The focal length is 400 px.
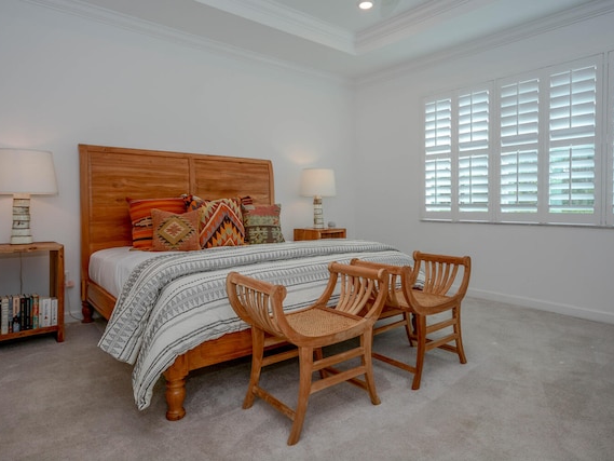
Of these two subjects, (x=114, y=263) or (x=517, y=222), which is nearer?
(x=114, y=263)

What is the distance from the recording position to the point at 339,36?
421 cm

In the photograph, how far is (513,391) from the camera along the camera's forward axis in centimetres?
214

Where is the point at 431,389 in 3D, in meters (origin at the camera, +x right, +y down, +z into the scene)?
(0.66, 0.84, 2.16)

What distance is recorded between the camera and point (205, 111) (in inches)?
160

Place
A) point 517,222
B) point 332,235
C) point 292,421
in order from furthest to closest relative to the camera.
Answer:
point 332,235
point 517,222
point 292,421

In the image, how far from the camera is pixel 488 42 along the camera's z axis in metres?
3.99

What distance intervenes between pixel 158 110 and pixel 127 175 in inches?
27.6

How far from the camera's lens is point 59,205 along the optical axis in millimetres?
3250

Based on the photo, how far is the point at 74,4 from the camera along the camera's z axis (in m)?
3.20

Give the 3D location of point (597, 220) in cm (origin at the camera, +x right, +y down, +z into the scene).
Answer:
(236, -8, 337)

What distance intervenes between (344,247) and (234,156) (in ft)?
6.42

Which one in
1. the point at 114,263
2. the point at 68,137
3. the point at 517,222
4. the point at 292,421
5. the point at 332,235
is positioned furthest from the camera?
the point at 332,235

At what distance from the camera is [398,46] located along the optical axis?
13.7 feet

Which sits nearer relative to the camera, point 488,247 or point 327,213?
point 488,247

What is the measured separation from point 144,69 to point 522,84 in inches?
136

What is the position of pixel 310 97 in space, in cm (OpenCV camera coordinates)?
(4, -162, 495)

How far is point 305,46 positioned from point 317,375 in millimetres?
3256

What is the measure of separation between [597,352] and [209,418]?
2481 millimetres

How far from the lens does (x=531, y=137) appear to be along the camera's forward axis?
371cm

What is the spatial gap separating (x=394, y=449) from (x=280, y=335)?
2.11ft

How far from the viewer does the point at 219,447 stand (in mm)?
1639

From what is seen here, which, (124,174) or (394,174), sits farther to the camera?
(394,174)
